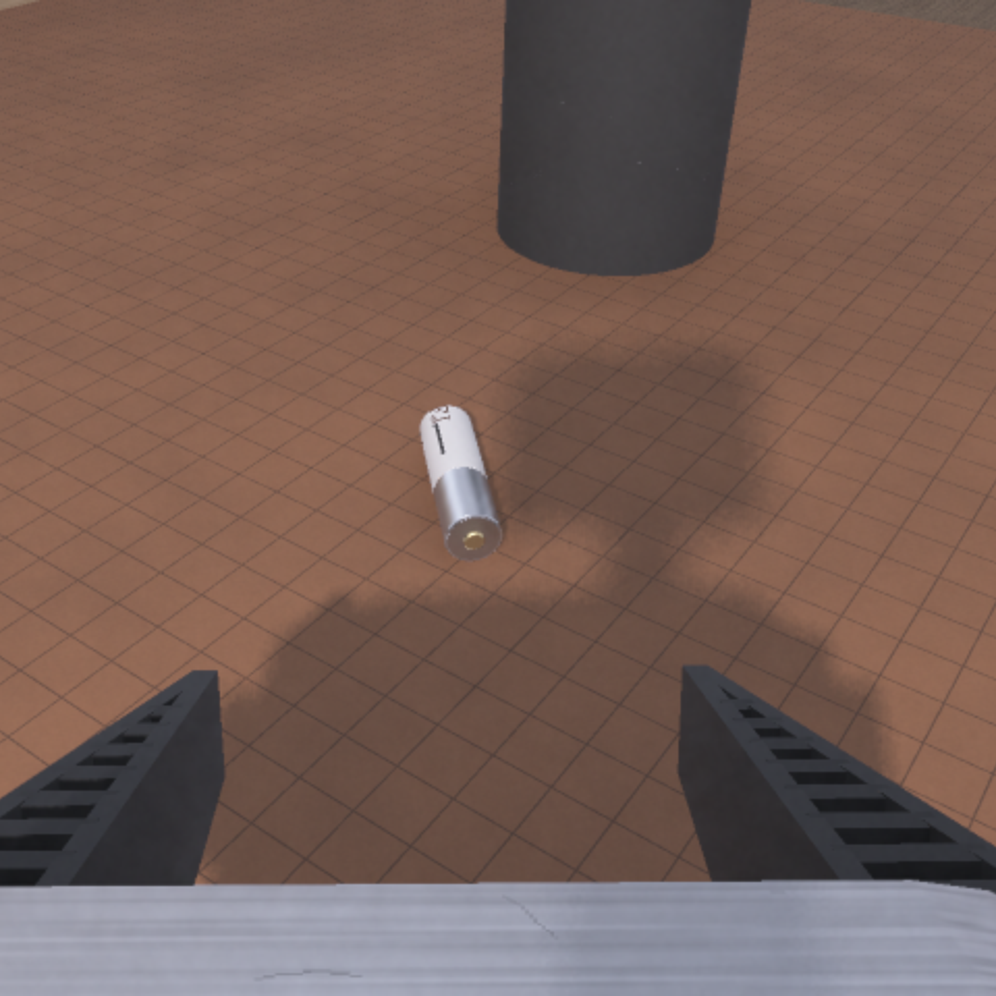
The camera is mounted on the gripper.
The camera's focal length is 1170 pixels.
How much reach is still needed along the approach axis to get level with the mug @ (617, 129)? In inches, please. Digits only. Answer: 9.9
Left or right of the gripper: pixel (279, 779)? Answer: left
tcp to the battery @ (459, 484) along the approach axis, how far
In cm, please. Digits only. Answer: 12.6
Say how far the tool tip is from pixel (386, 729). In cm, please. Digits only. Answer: 7.8
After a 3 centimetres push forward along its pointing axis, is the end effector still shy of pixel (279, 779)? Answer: yep
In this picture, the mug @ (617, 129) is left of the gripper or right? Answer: right
